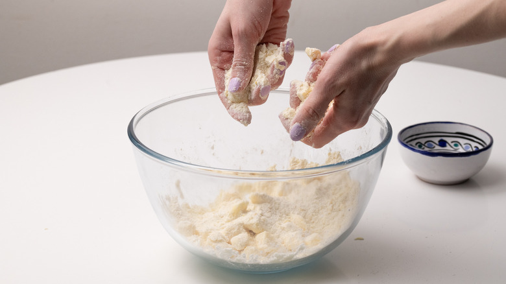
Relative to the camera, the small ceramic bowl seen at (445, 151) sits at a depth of 98.7 centimetres.
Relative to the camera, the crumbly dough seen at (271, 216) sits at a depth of 74.2 centimetres.
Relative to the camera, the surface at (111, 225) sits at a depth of 84.6 centimetres.
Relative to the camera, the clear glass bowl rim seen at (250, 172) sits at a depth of 68.9 centimetres.
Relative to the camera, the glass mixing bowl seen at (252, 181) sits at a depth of 71.8 centimetres.
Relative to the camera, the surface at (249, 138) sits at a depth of 95.0 centimetres.
